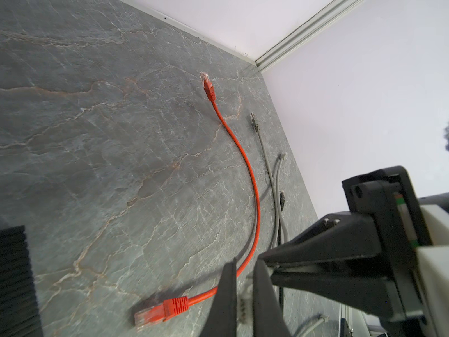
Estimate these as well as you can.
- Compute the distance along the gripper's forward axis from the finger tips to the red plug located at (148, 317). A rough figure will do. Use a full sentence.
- Measured along the approach axis, the fingertips are short of the red plug located at (148, 317) by 2 centimetres.
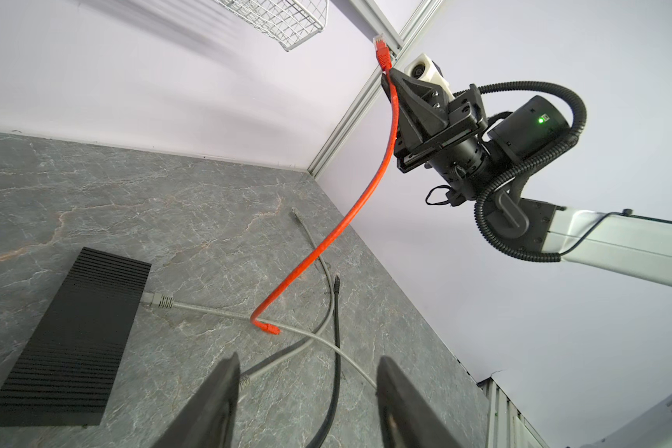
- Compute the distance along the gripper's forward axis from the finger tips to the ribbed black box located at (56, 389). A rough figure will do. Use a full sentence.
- Measured along the approach axis, the fingertips are short of the ribbed black box located at (56, 389) by 6 centimetres.
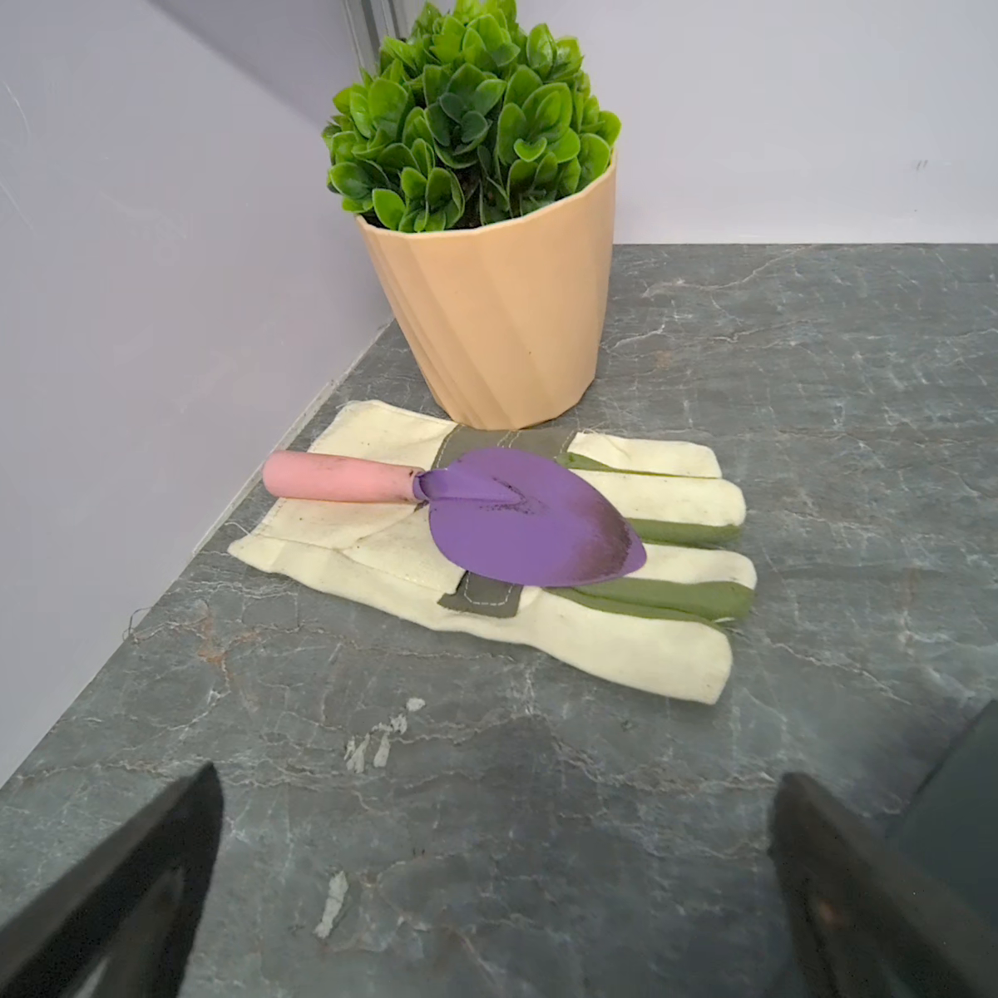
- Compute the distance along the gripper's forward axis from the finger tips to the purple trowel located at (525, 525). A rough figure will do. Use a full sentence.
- Measured along the approach axis, the fingertips are short of the purple trowel located at (525, 525) by 16 centimetres.
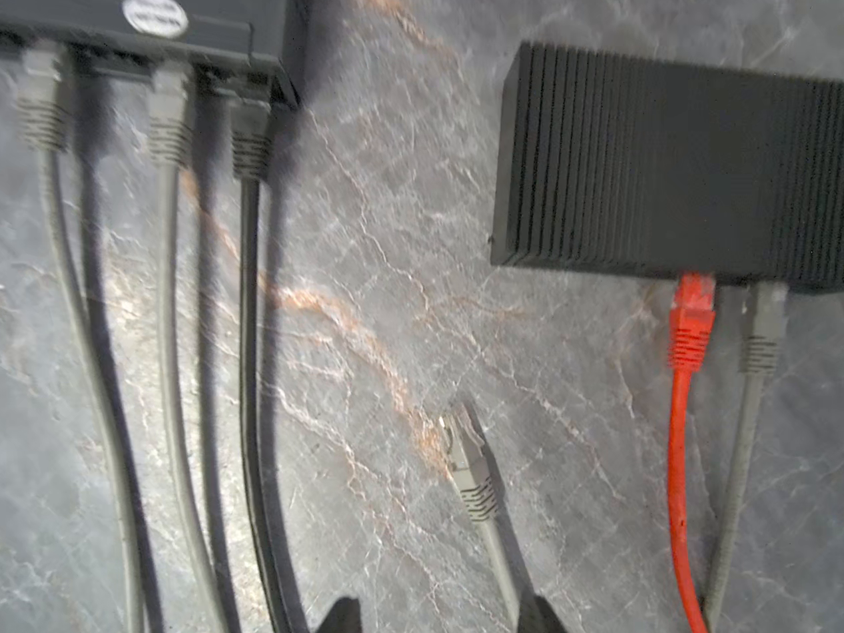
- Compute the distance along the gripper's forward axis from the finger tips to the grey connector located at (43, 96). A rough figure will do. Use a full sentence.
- Measured along the approach axis, the fingertips are short of the grey connector located at (43, 96) by 12 centimetres.
